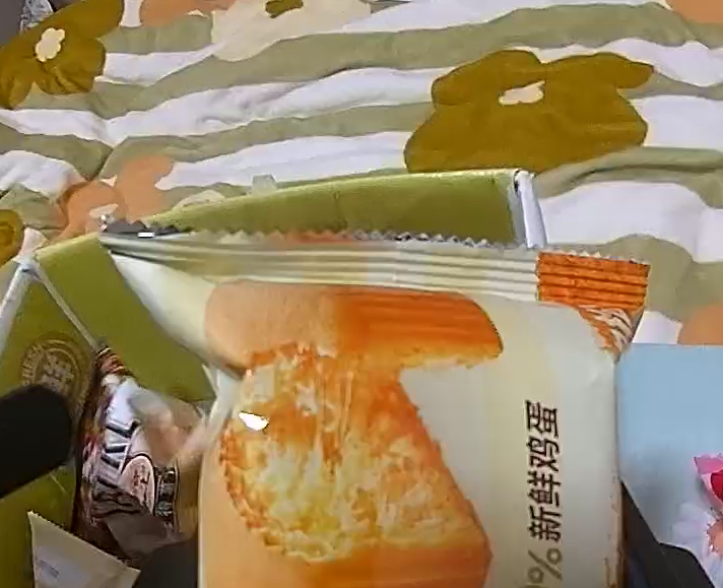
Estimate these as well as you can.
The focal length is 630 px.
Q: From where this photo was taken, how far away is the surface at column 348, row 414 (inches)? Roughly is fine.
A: 3
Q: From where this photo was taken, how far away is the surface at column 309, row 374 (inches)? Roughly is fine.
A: 3
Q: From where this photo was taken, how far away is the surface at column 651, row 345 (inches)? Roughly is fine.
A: 12
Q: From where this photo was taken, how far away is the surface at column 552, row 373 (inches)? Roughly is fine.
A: 3
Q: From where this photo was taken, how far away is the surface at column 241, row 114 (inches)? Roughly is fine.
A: 33
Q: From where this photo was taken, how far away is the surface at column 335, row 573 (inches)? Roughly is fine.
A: 3
